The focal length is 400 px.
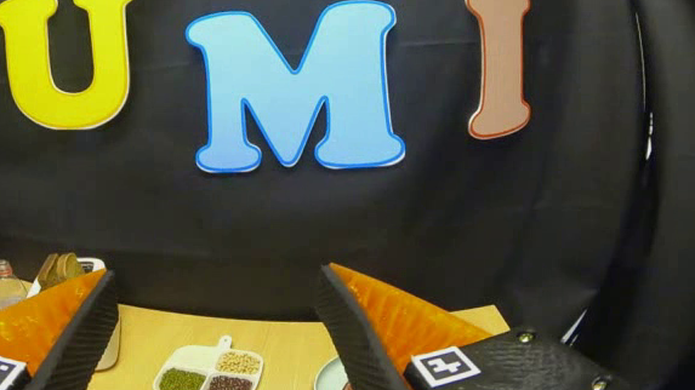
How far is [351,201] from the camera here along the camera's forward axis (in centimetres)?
67.8

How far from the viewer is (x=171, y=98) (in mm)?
589

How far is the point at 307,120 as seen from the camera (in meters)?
0.623

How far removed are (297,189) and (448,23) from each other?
41.4 cm

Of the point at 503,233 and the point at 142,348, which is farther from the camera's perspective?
the point at 503,233

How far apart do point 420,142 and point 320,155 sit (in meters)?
0.172

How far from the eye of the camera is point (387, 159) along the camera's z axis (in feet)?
2.161

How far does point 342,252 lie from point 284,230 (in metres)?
0.116

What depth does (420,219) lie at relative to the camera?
2.316ft

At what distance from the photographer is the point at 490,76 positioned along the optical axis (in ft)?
2.086

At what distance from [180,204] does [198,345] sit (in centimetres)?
30.5

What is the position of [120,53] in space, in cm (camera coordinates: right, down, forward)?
(-38.3, -27.0, 54.3)

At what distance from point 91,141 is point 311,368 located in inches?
23.94

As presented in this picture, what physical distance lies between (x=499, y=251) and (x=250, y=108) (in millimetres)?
582

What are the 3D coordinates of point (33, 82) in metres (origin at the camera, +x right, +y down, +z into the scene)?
(-0.583, -0.220, 0.528)

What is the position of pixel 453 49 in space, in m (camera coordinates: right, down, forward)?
(0.196, -0.264, 0.615)

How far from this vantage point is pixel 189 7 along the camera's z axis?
0.542 meters

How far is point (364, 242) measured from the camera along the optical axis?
27.88 inches

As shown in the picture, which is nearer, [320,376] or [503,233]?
[320,376]

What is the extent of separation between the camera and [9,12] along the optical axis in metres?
0.456
